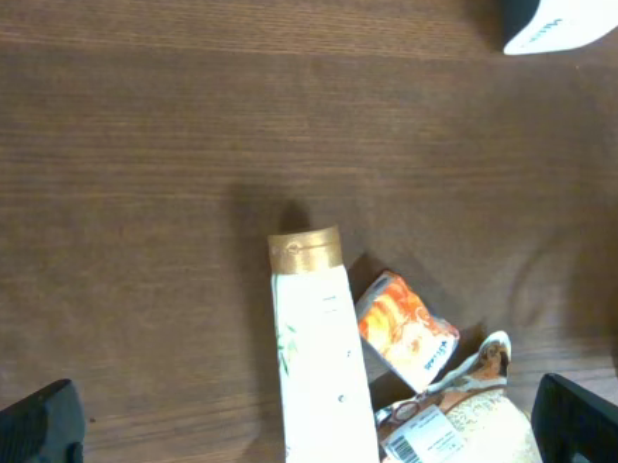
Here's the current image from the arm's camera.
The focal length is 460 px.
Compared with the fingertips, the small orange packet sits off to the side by 7.4 cm to the right.
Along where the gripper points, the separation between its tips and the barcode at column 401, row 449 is 15.2 cm.
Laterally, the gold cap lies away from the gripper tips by 0.4 cm to the left.
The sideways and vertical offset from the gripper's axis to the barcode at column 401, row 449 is 6.4 cm to the right and 20.0 cm down.
